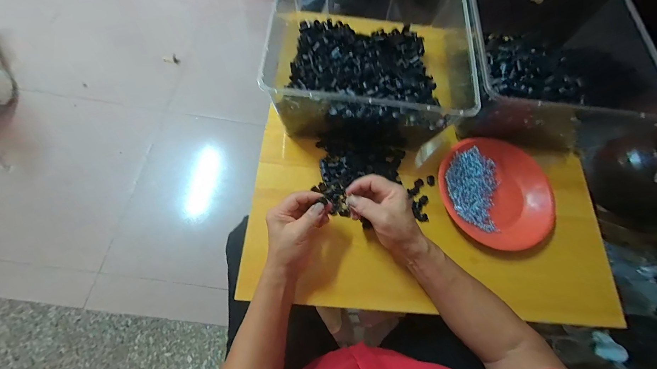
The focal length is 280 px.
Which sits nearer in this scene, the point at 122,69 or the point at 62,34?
the point at 122,69

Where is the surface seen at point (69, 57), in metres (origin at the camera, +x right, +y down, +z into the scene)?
(-1.122, -0.548, 1.199)

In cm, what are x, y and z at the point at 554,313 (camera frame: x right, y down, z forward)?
(35.2, 20.1, 43.2)

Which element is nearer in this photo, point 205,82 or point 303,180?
point 303,180

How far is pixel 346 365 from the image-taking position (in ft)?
1.084

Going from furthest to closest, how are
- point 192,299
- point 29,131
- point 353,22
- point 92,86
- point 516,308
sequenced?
1. point 92,86
2. point 29,131
3. point 192,299
4. point 353,22
5. point 516,308

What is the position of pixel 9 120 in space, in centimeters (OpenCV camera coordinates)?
(-118.4, -23.9, 102.9)

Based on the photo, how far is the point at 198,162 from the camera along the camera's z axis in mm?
1186

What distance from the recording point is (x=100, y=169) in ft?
3.293

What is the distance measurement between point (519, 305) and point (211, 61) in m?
1.368

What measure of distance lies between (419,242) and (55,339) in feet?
3.462

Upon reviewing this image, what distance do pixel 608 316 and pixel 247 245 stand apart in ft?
1.873

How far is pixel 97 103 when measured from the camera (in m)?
1.074

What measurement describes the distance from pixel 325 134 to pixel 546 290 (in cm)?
44.5

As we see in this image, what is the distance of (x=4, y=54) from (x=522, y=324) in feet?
6.571

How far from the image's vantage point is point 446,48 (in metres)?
0.584

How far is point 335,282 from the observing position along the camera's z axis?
0.424 m

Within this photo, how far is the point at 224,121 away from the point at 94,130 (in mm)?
468

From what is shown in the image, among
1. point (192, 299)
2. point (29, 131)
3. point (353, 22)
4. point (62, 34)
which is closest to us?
point (353, 22)

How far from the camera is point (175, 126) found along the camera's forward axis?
44.68 inches

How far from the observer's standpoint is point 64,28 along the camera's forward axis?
4.425 ft

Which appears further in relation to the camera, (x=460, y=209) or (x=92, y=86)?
(x=92, y=86)

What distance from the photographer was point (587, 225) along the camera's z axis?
503 millimetres
